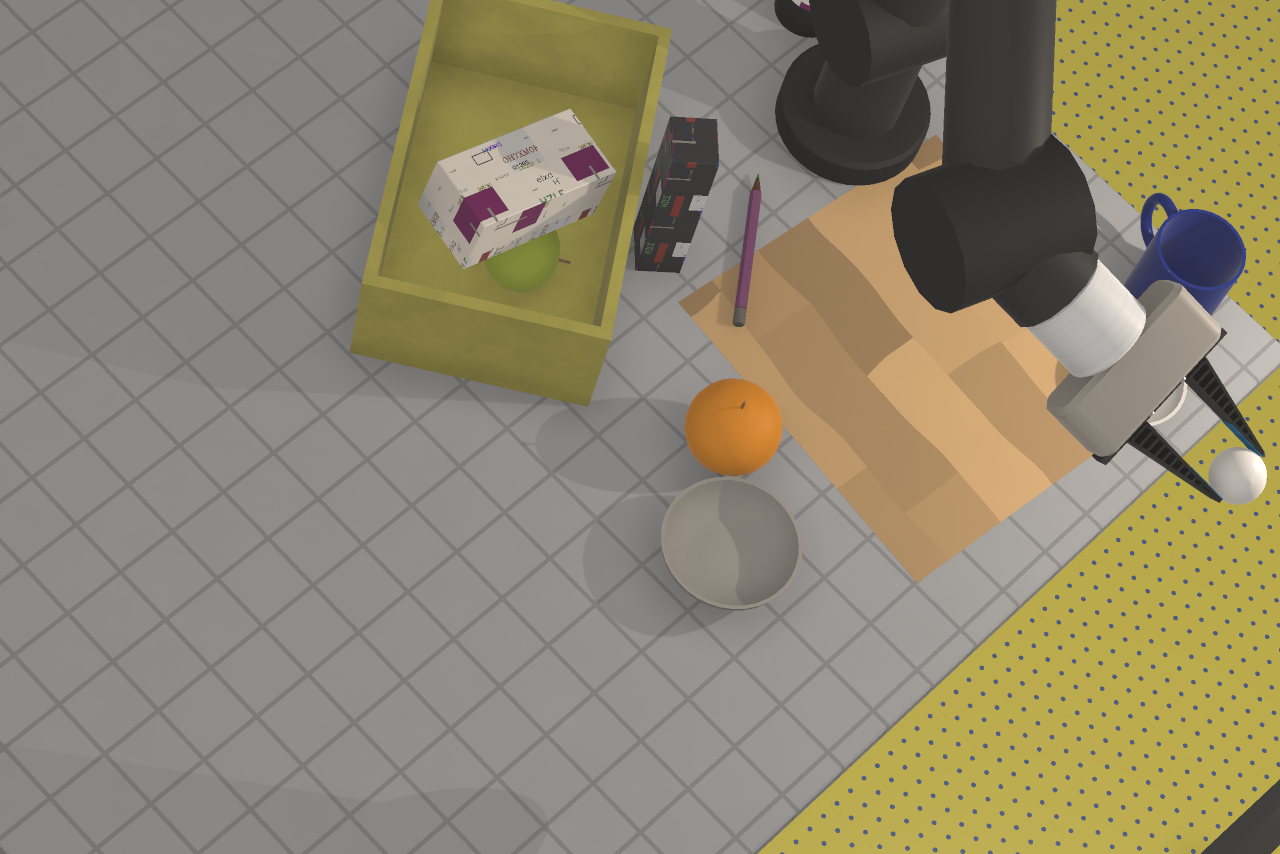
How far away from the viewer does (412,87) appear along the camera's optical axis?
246.8cm

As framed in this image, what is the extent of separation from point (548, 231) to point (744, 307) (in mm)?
186

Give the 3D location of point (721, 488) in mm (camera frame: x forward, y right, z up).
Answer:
(2468, 66, -50)

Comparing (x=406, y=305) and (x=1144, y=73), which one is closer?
(x=406, y=305)

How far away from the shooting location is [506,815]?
7.679 ft

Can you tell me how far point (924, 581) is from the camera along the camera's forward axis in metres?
2.485

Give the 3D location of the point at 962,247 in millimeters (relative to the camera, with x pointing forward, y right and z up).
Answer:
(2113, 223, 124)

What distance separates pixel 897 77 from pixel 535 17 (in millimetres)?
305

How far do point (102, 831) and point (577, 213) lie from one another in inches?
24.73

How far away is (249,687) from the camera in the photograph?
7.714ft

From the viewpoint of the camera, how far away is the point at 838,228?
103.04 inches

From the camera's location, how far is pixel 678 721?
2.397 m

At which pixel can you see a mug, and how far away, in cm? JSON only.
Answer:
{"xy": [1188, 253], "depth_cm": 262.9}

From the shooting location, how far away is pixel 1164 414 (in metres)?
2.575

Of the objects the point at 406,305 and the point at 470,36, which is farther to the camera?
the point at 470,36

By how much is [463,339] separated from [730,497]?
0.252 meters

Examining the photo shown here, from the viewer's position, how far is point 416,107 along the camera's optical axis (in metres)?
2.460

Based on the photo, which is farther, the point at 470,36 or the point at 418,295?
the point at 470,36
